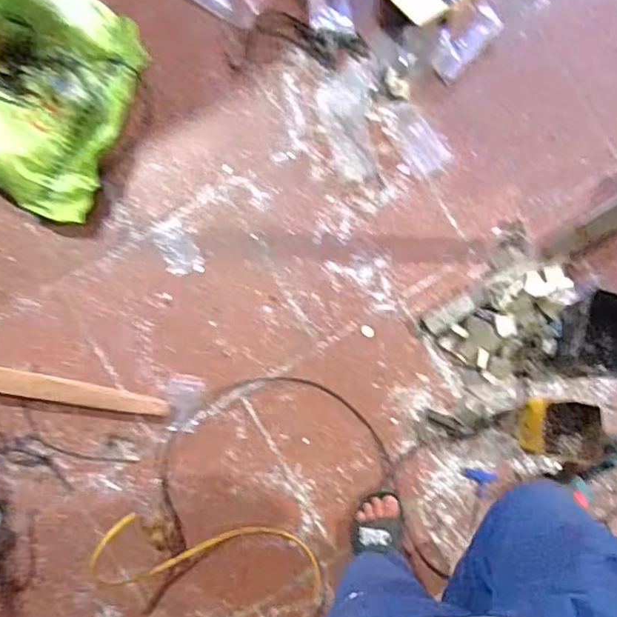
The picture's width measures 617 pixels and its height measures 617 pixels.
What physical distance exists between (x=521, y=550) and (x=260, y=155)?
3.217 ft

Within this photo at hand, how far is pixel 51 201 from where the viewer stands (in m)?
1.283

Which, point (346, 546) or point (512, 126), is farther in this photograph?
point (512, 126)

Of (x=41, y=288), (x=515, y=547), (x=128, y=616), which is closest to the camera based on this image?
(x=515, y=547)

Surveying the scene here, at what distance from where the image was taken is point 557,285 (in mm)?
1249

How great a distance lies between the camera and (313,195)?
4.336 feet

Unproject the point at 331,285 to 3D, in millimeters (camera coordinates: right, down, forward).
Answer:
(53, -45, 1290)

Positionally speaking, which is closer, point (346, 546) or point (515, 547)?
point (515, 547)

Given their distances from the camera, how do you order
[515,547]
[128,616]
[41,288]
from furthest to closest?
[41,288], [128,616], [515,547]

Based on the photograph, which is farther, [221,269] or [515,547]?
[221,269]

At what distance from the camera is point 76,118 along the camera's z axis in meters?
1.253

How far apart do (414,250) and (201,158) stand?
50.4 cm

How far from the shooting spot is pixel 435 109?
4.540ft

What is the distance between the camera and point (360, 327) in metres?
1.276

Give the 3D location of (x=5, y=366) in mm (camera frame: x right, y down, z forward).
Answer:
(-625, 127, 1276)

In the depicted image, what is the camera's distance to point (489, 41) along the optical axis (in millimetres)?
1356

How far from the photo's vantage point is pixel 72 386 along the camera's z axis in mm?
1270

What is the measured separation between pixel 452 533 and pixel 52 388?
0.903 m

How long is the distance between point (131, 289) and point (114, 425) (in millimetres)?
290

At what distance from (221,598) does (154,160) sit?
94.0cm

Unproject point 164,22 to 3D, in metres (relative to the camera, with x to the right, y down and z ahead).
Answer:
(-0.306, -0.610, 1.384)

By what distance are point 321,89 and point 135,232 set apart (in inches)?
20.16

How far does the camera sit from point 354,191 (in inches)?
51.93
